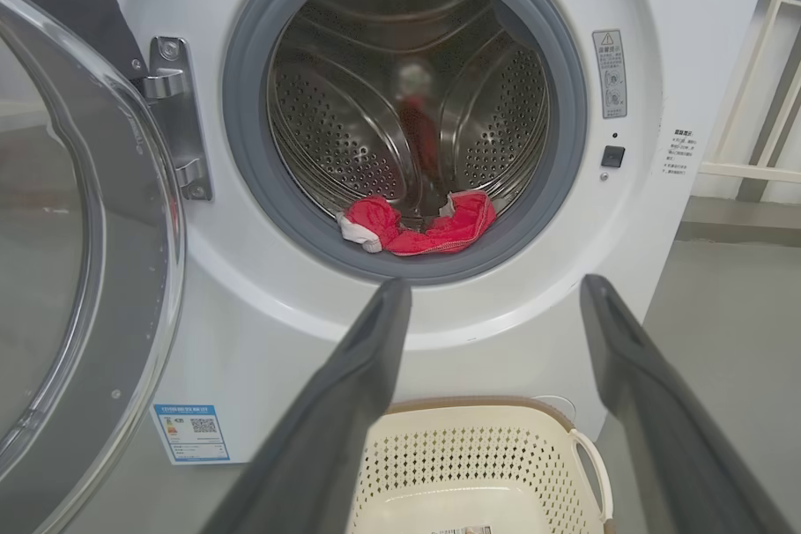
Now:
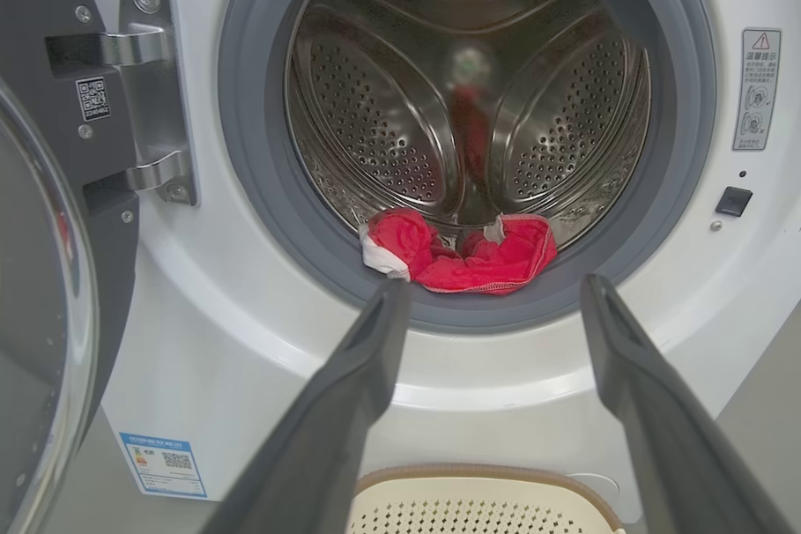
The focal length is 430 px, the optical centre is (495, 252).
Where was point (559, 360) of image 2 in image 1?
[504, 300]
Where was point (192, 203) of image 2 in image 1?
[208, 198]
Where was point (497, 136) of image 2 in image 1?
[444, 135]
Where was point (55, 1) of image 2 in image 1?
[120, 57]
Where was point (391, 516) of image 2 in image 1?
[389, 450]
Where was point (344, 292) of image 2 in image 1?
[330, 258]
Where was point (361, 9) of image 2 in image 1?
[317, 40]
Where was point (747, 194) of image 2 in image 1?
[621, 149]
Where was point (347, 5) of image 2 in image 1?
[304, 38]
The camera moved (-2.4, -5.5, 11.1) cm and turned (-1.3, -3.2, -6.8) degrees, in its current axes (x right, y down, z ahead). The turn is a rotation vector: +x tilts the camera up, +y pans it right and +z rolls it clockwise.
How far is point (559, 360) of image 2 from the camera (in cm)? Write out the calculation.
Match in image 1: (504, 300)
Lens distortion: small
Without the rotation = (504, 300) rotated by (1.3, 3.2, 6.8) degrees = (523, 292)
Disparity in y = 292 − 360 = -68 px
Pixels from centre = 292 − 252 = 40 px
Depth = (focal length × move down − pixels from centre × move ahead) / disparity = (430 × (-5.5) − 40 × 11.1) / (-68) = (-2365 − 444) / (-68) = -2809 / (-68) = 41.3 cm
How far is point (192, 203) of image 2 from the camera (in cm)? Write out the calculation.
Match in image 1: (208, 198)
Lens distortion: small
Without the rotation = (208, 198) rotated by (1.3, 3.2, 6.8) degrees = (249, 159)
Disparity in x = 249 − 192 = 57 px
Pixels from centre = 249 − 495 = -246 px
Depth = (focal length × move right − pixels from centre × move ahead) / disparity = (430 × (-2.4) − (-246) × 11.1) / 57 = (-1032 − (-2730.6)) / 57 = 1698.6 / 57 = 29.8 cm
